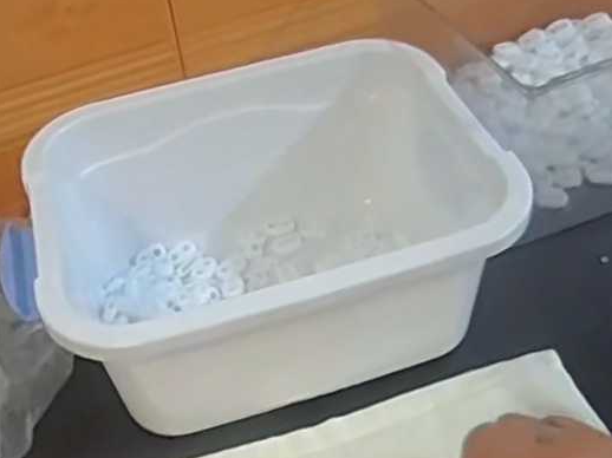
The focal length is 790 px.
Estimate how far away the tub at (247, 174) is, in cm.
46.3
